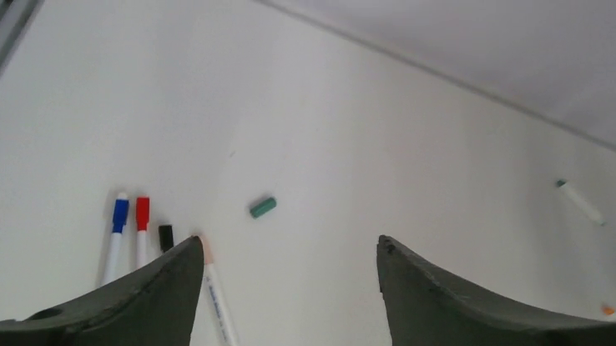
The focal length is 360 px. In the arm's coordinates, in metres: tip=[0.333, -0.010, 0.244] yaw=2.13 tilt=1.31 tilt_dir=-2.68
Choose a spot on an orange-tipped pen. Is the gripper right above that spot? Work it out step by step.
Orange-tipped pen: pixel (219, 308)
Going straight down, the gripper lands at: (210, 308)
Offset right in the picture ≈ 0.009 m
Offset up in the picture ≈ -0.001 m
Picture right, in the arm's axes = (cos(yaw), sin(yaw)) = (cos(2.13), sin(2.13)) = (-0.531, 0.848)
Picture up, in the arm's axes = (-sin(yaw), cos(yaw)) = (-0.848, -0.531)
Move = offset right × picture right + offset up × picture up = 0.009 × (-0.531, 0.848) + (-0.001) × (-0.848, -0.531) = (-0.004, 0.008) m
New position = tip + move = (0.333, -0.010) + (-0.004, 0.008) = (0.329, -0.002) m
Length of the move = √((-0.004)² + 0.008²) = 0.009 m
Lined up (within 0.02 m)? 0.009 < 0.02, so yes
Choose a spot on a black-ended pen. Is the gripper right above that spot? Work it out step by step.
Black-ended pen: pixel (165, 238)
Going straight down, the gripper lands at: (210, 308)
Offset right in the picture ≈ -0.050 m
Offset up in the picture ≈ 0.063 m
Picture right, in the arm's axes = (cos(yaw), sin(yaw)) = (cos(2.13), sin(2.13)) = (-0.531, 0.848)
Picture up, in the arm's axes = (-sin(yaw), cos(yaw)) = (-0.848, -0.531)
Move = offset right × picture right + offset up × picture up = -0.050 × (-0.531, 0.848) + 0.063 × (-0.848, -0.531) = (-0.027, -0.076) m
New position = tip + move = (0.333, -0.010) + (-0.027, -0.076) = (0.306, -0.086) m
Length of the move = √((-0.027)² + (-0.076)²) = 0.081 m
Lined up (within 0.02 m)? 0.081 ≥ 0.02, so no
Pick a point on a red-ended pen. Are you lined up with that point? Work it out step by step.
Red-ended pen: pixel (141, 235)
Going straight down, the gripper lands at: (210, 308)
Offset right in the picture ≈ -0.073 m
Offset up in the picture ≈ 0.064 m
Picture right, in the arm's axes = (cos(yaw), sin(yaw)) = (cos(2.13), sin(2.13)) = (-0.531, 0.848)
Picture up, in the arm's axes = (-sin(yaw), cos(yaw)) = (-0.848, -0.531)
Move = offset right × picture right + offset up × picture up = -0.073 × (-0.531, 0.848) + 0.064 × (-0.848, -0.531) = (-0.016, -0.096) m
New position = tip + move = (0.333, -0.010) + (-0.016, -0.096) = (0.317, -0.106) m
Length of the move = √((-0.016)² + (-0.096)²) = 0.097 m
Lined up (within 0.02 m)? 0.097 ≥ 0.02, so no
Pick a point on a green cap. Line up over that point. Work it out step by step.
Green cap: pixel (263, 207)
Going straight down, the gripper lands at: (210, 308)
Offset right in the picture ≈ 0.047 m
Offset up in the picture ≈ 0.109 m
Picture right, in the arm's axes = (cos(yaw), sin(yaw)) = (cos(2.13), sin(2.13)) = (-0.531, 0.848)
Picture up, in the arm's axes = (-sin(yaw), cos(yaw)) = (-0.848, -0.531)
Move = offset right × picture right + offset up × picture up = 0.047 × (-0.531, 0.848) + 0.109 × (-0.848, -0.531) = (-0.117, -0.018) m
New position = tip + move = (0.333, -0.010) + (-0.117, -0.018) = (0.216, -0.028) m
Length of the move = √((-0.117)² + (-0.018)²) = 0.118 m
Lined up to begin with (within 0.02 m)? 0.118 ≥ 0.02, so no
